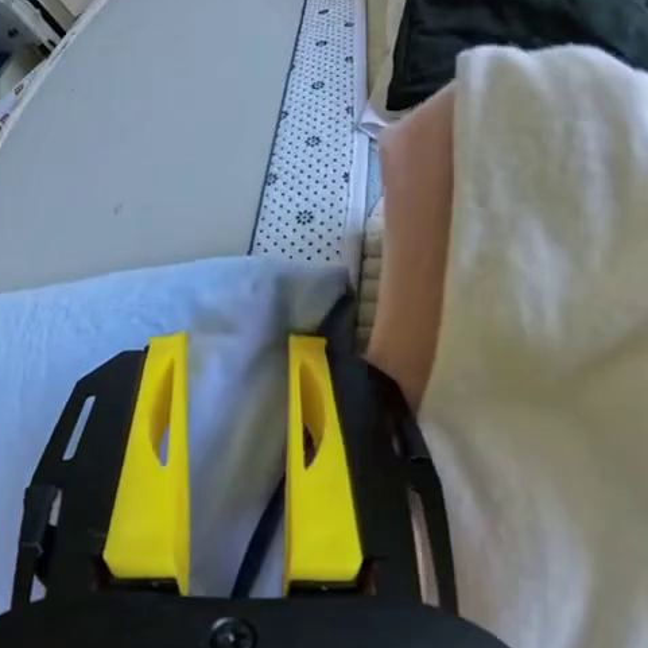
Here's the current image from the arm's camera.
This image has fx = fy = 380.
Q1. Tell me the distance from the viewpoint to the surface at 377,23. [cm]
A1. 34.1 centimetres

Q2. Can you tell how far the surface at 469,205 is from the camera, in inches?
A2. 4.1 inches

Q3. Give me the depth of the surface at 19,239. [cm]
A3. 30.9 centimetres

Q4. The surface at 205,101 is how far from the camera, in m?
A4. 0.315 metres

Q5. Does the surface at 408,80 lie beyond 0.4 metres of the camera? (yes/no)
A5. no

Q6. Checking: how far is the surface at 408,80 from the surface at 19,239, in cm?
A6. 38.9 centimetres

